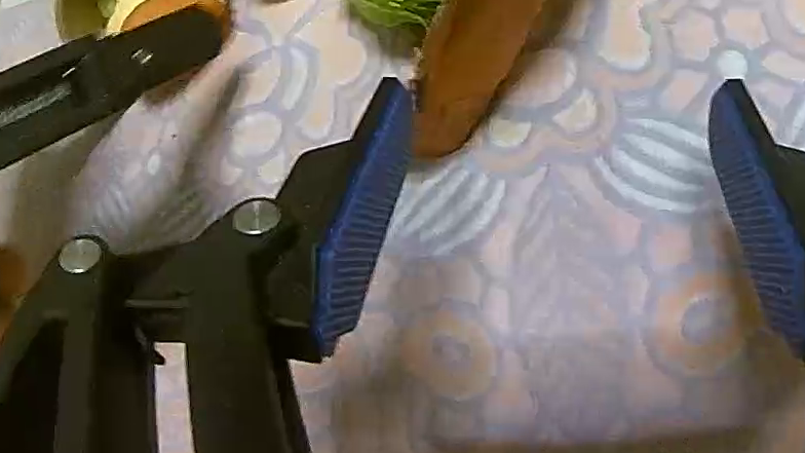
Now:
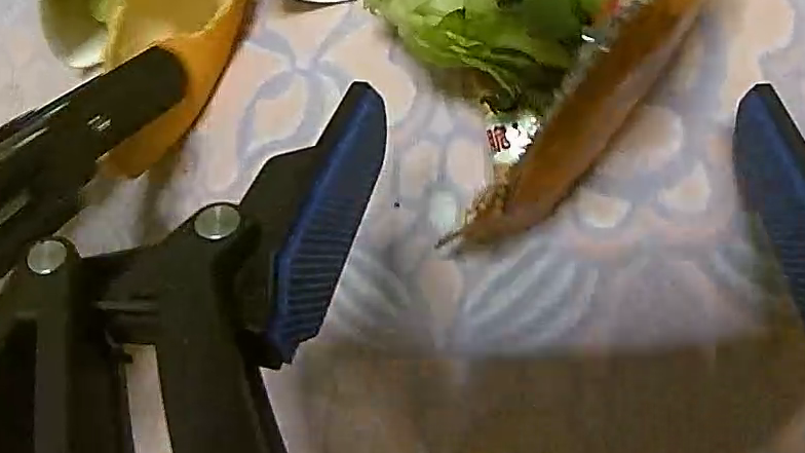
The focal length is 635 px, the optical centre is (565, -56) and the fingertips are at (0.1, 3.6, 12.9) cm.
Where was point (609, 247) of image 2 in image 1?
[514, 161]
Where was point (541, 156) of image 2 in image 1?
[453, 87]
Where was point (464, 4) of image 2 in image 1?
out of view
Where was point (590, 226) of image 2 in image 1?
[498, 146]
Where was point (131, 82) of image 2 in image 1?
[171, 31]
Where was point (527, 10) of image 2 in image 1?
out of view
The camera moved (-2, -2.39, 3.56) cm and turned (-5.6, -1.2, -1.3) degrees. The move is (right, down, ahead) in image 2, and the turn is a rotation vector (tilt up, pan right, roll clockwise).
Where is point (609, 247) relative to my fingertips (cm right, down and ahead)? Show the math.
Match in image 1: (514, 161)
Lens distortion: too large to triangulate
Depth by eye ≈ 12.2 cm
Right of the camera ≈ 0.9 cm
Down from the camera ≈ 6.3 cm
Offset = (right, down, depth) - fingertips = (0.9, 6.3, 12.2) - (0.1, 3.6, 12.9) = (0.8, 2.7, -0.7) cm
Between the fingers? no
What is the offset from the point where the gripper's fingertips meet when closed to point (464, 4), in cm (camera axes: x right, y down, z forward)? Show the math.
Match in image 1: out of view, so can't triangulate
Depth by eye ≈ 13.3 cm
Right of the camera = (x - centre x) · depth / focal length = (464 - 565) · 13.3 / 635 = -2.1 cm
Down from the camera = (y - centre y) · depth / focal length = (4 - (-56)) · 13.3 / 635 = 1.3 cm
Offset = (right, down, depth) - fingertips = (-2.1, 1.3, 13.3) - (0.1, 3.6, 12.9) = (-2.2, -2.3, 0.4) cm
Between the fingers? no
